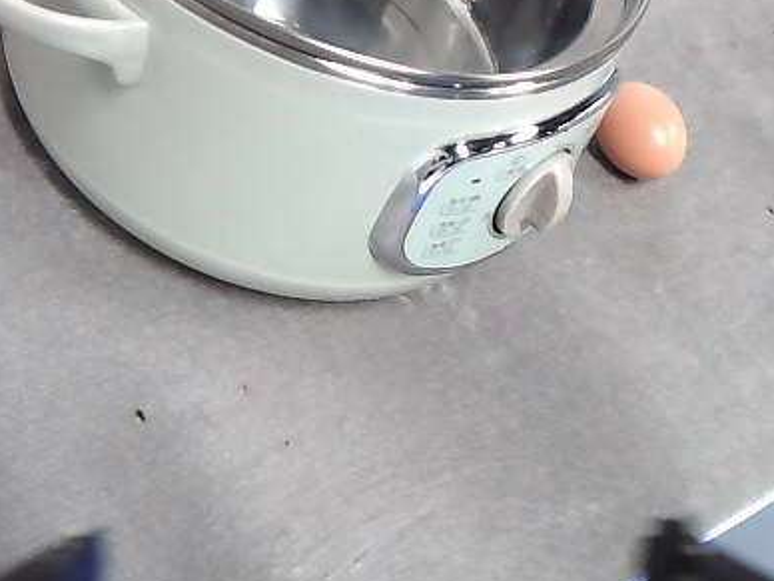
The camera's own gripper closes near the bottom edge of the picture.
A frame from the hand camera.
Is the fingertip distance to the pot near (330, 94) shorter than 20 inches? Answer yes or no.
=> Yes
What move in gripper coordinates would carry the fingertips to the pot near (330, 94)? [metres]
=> It's 0.015 metres to the left, 0.053 metres up and 0.176 metres forward in the gripper's frame.
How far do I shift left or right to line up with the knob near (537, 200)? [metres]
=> Around 0.061 metres to the right.
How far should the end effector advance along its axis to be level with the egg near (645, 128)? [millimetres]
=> Around 387 millimetres forward.
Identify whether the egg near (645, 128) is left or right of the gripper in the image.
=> It's right for the egg near (645, 128).
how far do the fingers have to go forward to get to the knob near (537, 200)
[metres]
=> 0.233 metres ahead.
